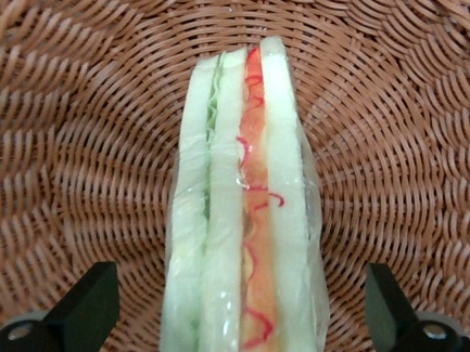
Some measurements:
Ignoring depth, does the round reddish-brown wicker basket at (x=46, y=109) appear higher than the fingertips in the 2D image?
Yes.

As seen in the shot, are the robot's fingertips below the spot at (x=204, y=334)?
No.

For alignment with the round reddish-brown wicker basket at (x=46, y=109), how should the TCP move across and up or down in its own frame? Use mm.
109 millimetres left / 56 millimetres up.

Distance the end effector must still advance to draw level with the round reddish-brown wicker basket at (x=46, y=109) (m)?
0.069 metres.

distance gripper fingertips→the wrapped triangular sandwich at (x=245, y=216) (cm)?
3.0 centimetres.

